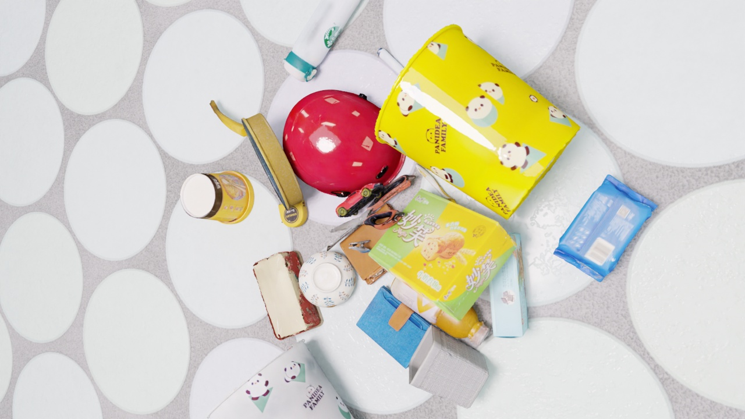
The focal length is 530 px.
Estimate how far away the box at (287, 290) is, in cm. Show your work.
Edge pixels: (273, 254), (301, 333)
True size ≈ 17.1 cm
Apparent size = sqrt((301 - 273)^2 + (333 - 254)^2) = 84 px
Distance from the camera = focal length * true size / apparent size = 530 * 17.1 / 84 = 107.9 cm
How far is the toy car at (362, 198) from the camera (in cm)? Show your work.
Edge pixels: (337, 215), (382, 184)
True size ≈ 10.3 cm
Apparent size = sqrt((382 - 337)^2 + (215 - 184)^2) = 55 px
Distance from the camera = focal length * true size / apparent size = 530 * 10.3 / 55 = 99.3 cm
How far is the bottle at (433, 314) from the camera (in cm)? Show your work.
Edge pixels: (389, 287), (487, 334)
True size ≈ 19.7 cm
Apparent size = sqrt((487 - 389)^2 + (334 - 287)^2) = 109 px
Distance from the camera = focal length * true size / apparent size = 530 * 19.7 / 109 = 95.8 cm
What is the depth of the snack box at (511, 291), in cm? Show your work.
Edge pixels: (511, 234), (519, 336)
True size ≈ 17.6 cm
Apparent size = sqrt((519 - 511)^2 + (336 - 234)^2) = 102 px
Distance from the camera = focal length * true size / apparent size = 530 * 17.6 / 102 = 91.5 cm
